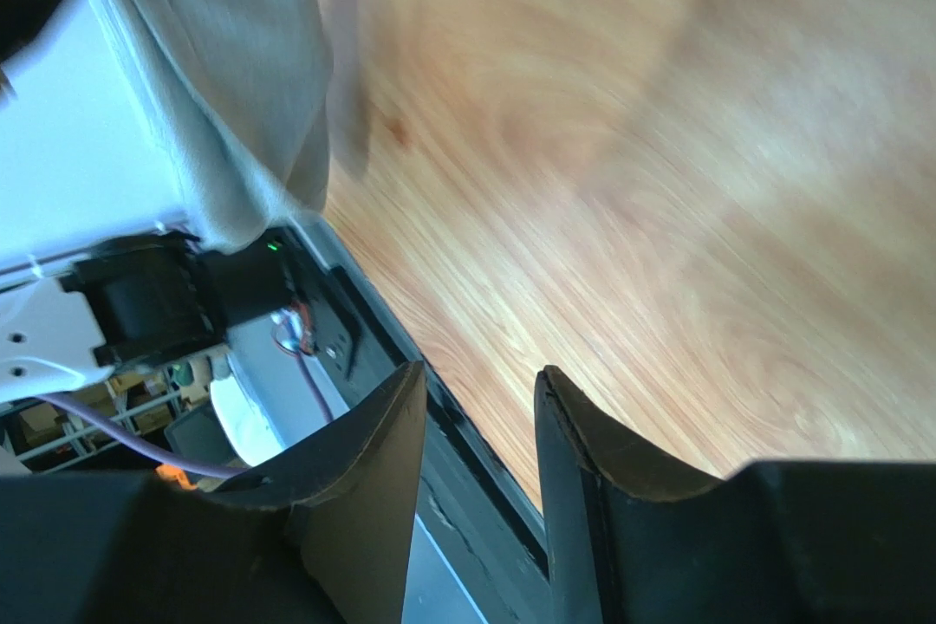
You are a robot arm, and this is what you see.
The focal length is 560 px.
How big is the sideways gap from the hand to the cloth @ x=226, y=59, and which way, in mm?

My estimate is 98 mm to the left.

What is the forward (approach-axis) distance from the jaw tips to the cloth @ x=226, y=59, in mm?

131 mm forward.

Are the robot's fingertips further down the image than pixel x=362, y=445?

No.

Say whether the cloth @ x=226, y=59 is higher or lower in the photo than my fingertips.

In the photo, the cloth @ x=226, y=59 appears higher than the fingertips.

